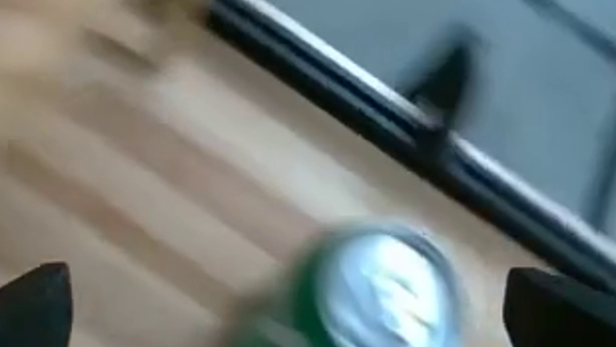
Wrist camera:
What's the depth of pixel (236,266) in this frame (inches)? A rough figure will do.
Approximately 13 in

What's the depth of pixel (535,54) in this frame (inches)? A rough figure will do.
Approximately 69 in

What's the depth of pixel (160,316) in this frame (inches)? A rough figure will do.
Approximately 12 in

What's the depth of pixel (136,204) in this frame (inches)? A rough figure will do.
Approximately 13 in

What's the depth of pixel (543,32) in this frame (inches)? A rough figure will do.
Approximately 71 in

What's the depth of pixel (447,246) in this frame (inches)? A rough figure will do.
Approximately 15 in

